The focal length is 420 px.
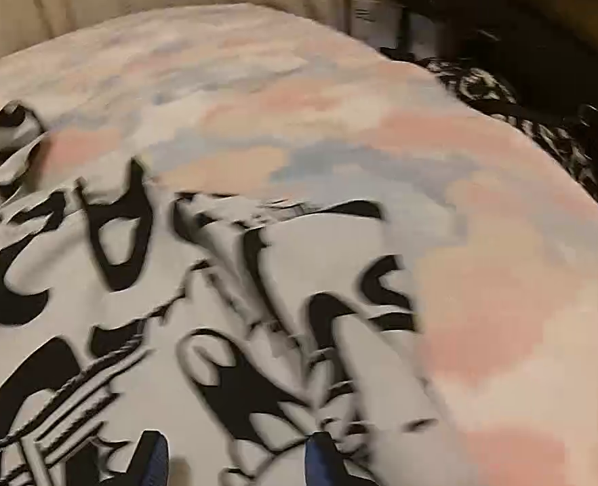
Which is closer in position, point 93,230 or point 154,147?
point 93,230

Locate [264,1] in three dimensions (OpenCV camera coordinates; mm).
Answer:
(-79, -885, 1329)

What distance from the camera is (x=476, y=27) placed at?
833 mm

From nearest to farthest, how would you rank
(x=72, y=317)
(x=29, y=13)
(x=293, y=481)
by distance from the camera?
(x=293, y=481), (x=72, y=317), (x=29, y=13)

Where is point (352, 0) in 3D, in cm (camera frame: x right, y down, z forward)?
(23.5, -91.9, 137.3)

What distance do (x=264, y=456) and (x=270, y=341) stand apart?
1.97 inches

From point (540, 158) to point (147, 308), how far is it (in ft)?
1.294

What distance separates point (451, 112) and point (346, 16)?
3.948 feet

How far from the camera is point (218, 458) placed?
0.125m

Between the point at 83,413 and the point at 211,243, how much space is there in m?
0.105

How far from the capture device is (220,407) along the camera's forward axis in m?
0.141

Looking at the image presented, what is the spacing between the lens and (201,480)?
119 mm

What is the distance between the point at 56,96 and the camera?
0.569 metres

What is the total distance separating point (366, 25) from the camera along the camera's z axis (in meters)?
1.363

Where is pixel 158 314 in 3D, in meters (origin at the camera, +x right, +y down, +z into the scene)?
(-0.062, 0.030, 0.175)

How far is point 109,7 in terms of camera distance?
4.082 feet

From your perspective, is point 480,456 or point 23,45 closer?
point 480,456

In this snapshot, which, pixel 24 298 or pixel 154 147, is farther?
pixel 154 147

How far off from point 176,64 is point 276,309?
58.5cm

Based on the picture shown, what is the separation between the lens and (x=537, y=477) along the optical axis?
141 mm

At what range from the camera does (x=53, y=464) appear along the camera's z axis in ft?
0.389

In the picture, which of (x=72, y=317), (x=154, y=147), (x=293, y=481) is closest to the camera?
(x=293, y=481)

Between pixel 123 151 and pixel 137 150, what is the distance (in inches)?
0.59
